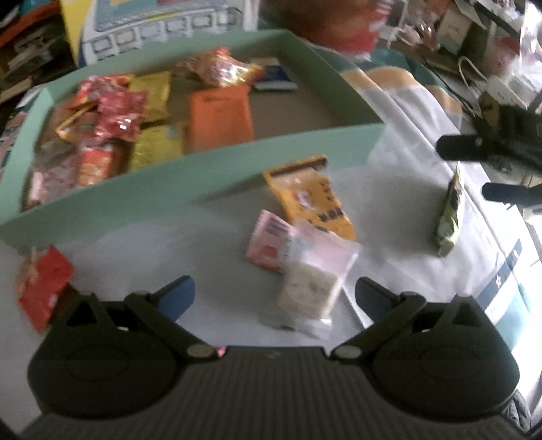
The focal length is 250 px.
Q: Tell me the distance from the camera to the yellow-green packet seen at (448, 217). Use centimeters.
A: 20.8
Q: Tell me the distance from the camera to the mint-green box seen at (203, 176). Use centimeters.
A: 18.3
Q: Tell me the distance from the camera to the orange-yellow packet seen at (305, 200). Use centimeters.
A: 20.7
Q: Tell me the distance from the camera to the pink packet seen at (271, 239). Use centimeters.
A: 18.7
